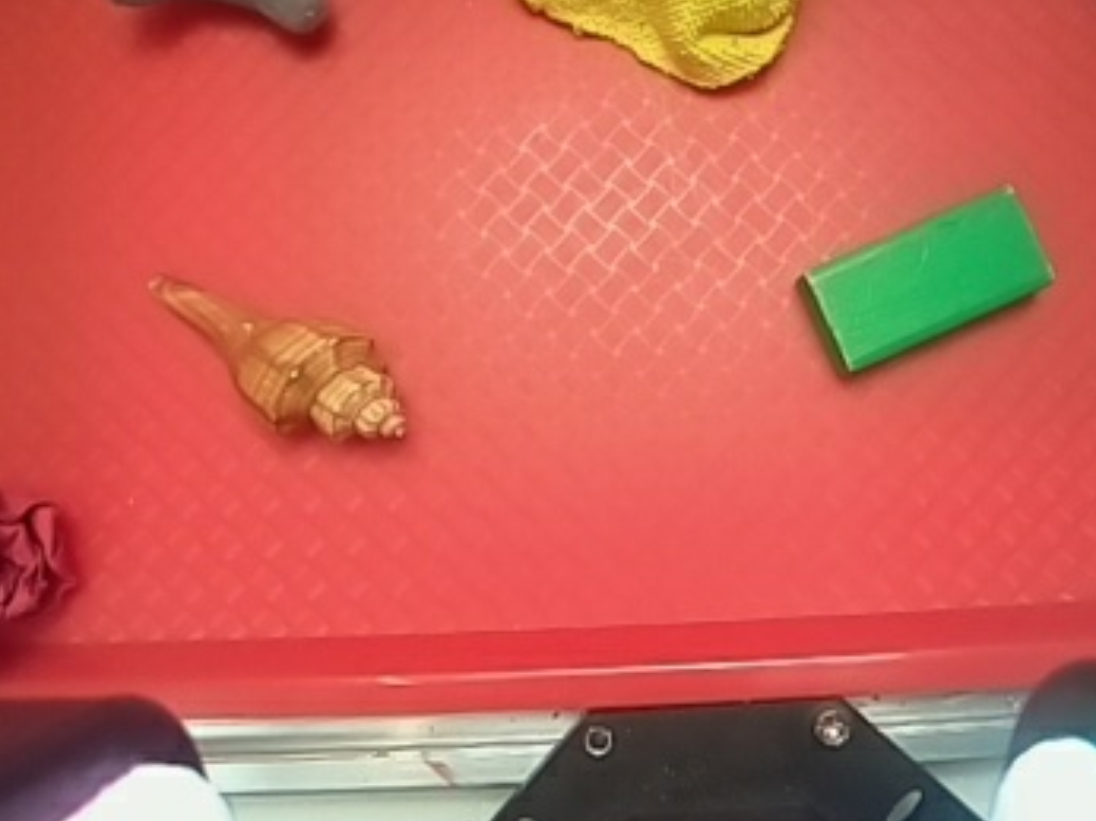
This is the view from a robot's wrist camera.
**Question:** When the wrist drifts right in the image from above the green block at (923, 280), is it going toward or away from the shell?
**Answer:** away from

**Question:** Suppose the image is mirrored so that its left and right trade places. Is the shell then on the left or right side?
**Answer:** right

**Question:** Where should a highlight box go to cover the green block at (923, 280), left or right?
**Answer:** right

